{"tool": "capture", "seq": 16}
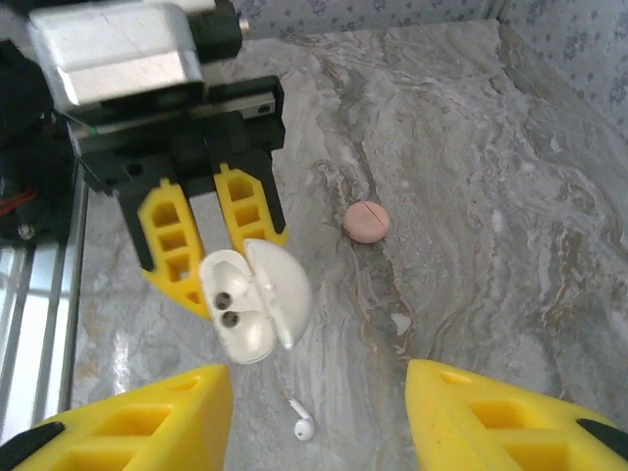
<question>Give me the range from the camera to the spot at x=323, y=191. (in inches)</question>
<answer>Around 17.8 inches</answer>
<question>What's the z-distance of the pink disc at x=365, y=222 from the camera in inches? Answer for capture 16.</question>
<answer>Around 16.0 inches</answer>
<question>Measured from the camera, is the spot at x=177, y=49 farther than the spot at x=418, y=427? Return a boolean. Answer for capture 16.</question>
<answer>True</answer>
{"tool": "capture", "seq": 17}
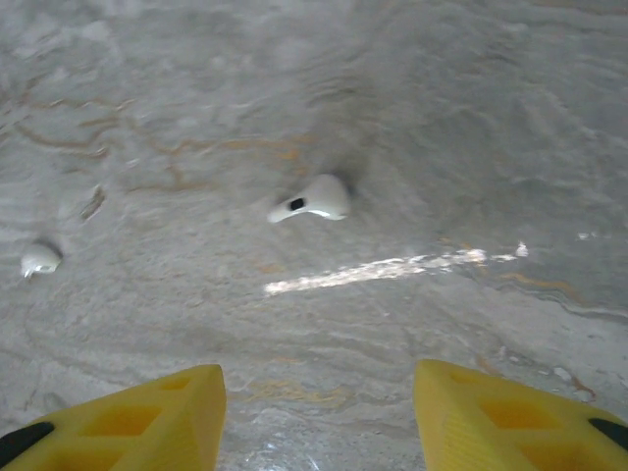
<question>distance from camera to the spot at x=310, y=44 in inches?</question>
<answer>Around 4.7 inches</answer>
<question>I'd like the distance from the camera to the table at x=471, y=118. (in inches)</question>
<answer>Around 4.4 inches</answer>
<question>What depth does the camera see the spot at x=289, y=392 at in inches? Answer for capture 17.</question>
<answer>Around 7.2 inches</answer>
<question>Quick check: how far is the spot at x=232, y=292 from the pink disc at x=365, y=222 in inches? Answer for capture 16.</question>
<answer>Around 10.4 inches</answer>
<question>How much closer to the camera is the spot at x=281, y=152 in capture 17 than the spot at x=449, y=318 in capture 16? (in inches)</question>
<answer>9.2 inches</answer>
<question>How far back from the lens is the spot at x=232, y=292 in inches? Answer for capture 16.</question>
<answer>Around 6.3 inches</answer>
